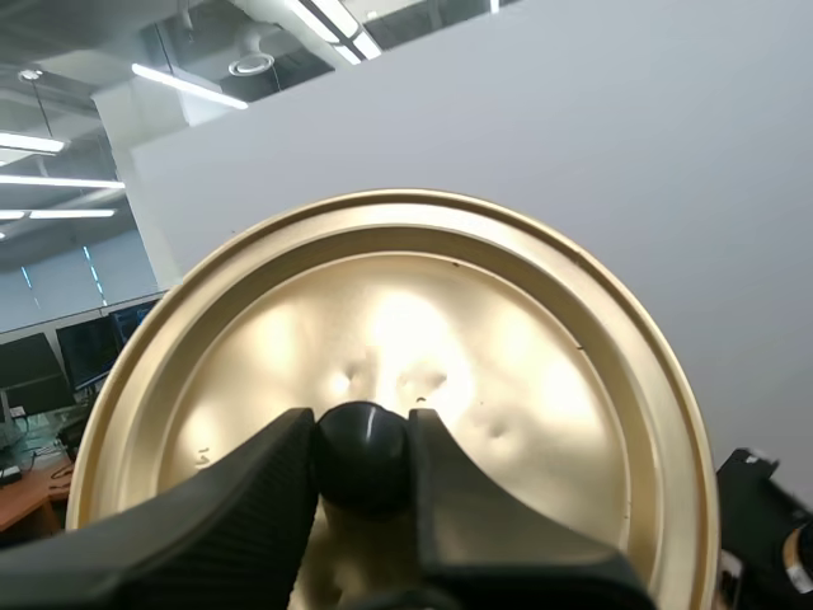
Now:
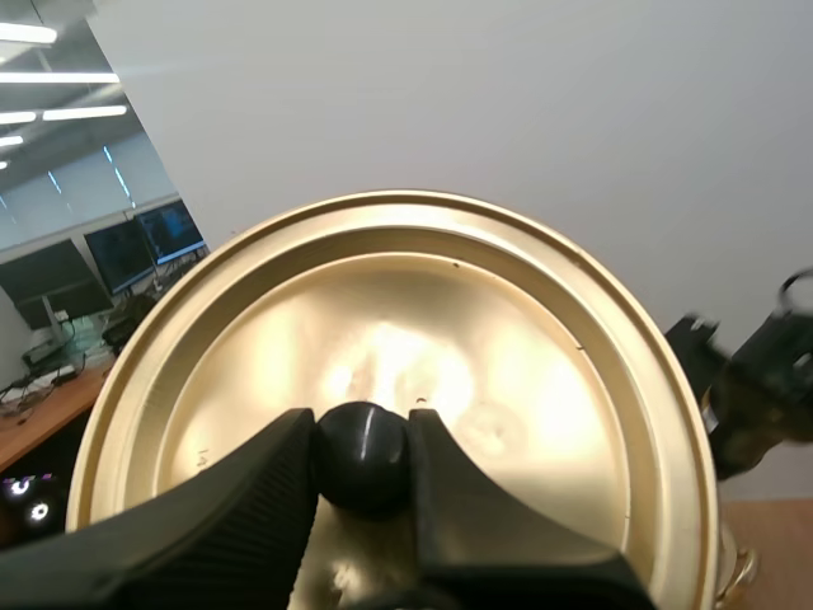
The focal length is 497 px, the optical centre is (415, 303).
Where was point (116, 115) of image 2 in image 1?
[103, 216]
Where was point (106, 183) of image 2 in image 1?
[80, 281]
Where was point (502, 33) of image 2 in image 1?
[471, 177]
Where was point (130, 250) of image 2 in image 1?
[99, 347]
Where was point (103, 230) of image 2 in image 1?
[76, 325]
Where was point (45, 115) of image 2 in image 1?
[32, 213]
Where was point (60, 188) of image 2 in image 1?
[31, 284]
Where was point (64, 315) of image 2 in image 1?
[20, 411]
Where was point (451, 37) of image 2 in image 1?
[431, 178]
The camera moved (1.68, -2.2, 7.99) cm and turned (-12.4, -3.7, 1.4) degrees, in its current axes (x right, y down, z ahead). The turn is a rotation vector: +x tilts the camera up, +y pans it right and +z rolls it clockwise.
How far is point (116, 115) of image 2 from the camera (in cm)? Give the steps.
Match in image 1: (103, 216)
Lens distortion: small
With the camera's turn undone = (103, 216) rotated by (12.4, 3.7, -1.4) degrees = (125, 112)
Parallax in x = 125 - 116 = 9 px, too small to triangulate
Depth by eye ≈ 361.0 cm
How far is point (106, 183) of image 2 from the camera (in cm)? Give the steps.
Match in image 1: (80, 281)
Lens distortion: small
With the camera's turn undone = (80, 281) rotated by (12.4, 3.7, -1.4) degrees = (114, 181)
Parallax in x = 114 - 106 = 8 px, too small to triangulate
Depth by eye ≈ 365.1 cm
